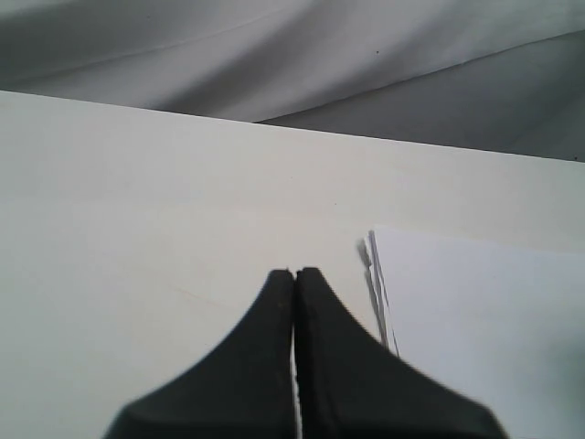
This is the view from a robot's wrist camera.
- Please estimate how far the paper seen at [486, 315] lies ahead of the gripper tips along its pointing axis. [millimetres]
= 225
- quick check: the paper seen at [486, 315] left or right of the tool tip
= right
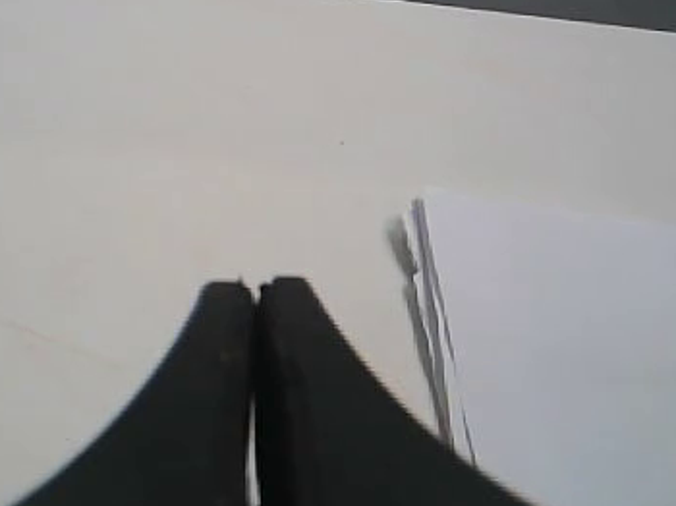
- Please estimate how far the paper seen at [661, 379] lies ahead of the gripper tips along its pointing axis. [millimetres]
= 225
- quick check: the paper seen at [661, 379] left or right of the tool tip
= right
